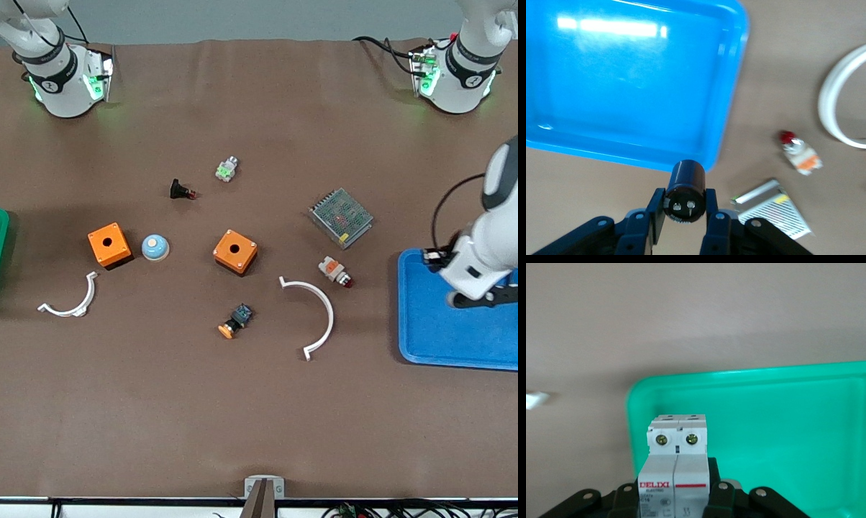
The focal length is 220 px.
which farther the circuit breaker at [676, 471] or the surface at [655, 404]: the surface at [655, 404]
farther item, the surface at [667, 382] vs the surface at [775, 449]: the surface at [775, 449]
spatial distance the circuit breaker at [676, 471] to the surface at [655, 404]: 173 millimeters
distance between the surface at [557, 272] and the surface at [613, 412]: 177 millimeters
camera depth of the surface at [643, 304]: 257 millimeters
